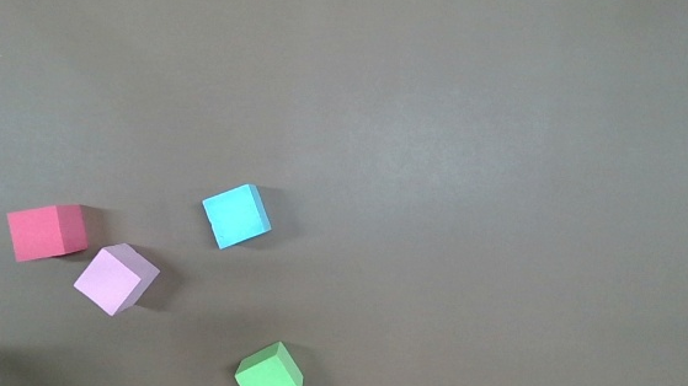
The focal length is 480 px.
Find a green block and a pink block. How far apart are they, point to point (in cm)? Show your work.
Green block: pixel (268, 376), depth ≈ 57.3 cm
Pink block: pixel (118, 275), depth ≈ 56.1 cm
Difference across the image ≈ 21.5 cm
Depth difference = 57.3 − 56.1 = 1.2 cm
Distance = √(difference across the image² + depth difference²) = √(21.5² + 1.2²) = 21.5 cm
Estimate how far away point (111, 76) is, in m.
0.606
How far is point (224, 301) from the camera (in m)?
0.628
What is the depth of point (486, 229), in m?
0.619
